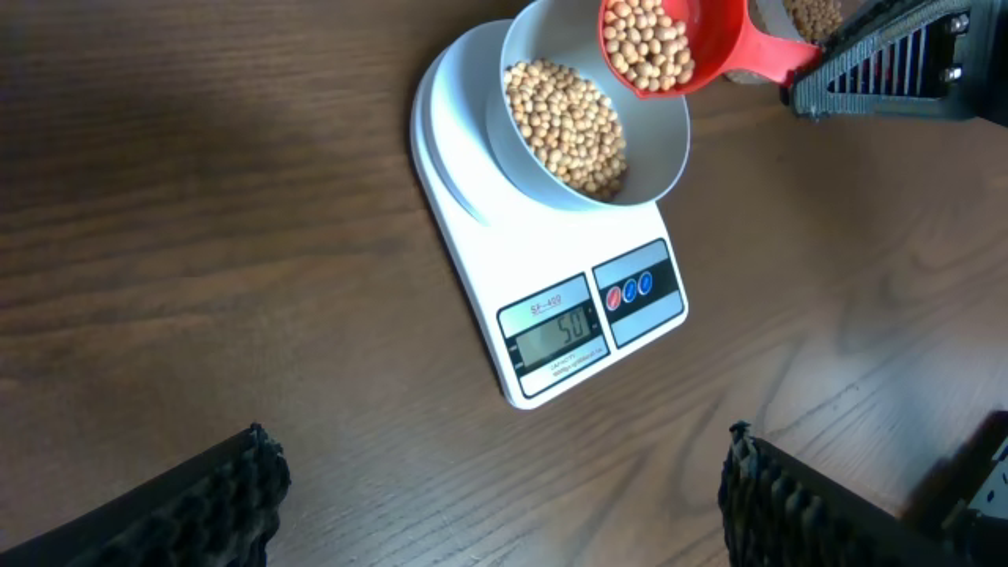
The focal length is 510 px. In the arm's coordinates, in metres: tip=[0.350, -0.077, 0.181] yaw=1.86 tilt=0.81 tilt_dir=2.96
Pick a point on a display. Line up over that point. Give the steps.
Display: at (555, 334)
Going straight down, the gripper lands at: (342, 430)
Offset right in the picture ≈ 0.116 m
Offset up in the picture ≈ 0.056 m
Picture right, in the arm's axes = (cos(yaw), sin(yaw)) = (cos(1.86), sin(1.86)) = (-0.285, 0.958)
Picture up, in the arm's axes = (-sin(yaw), cos(yaw)) = (-0.958, -0.285)
Move = offset right × picture right + offset up × picture up = 0.116 × (-0.285, 0.958) + 0.056 × (-0.958, -0.285) = (-0.087, 0.095) m
New position = tip + move = (0.350, -0.077) + (-0.087, 0.095) = (0.263, 0.018) m
Distance to move = √((-0.087)² + 0.095²) = 0.129 m
Lined up before moving (within 0.02 m)? 0.129 ≥ 0.02, so no
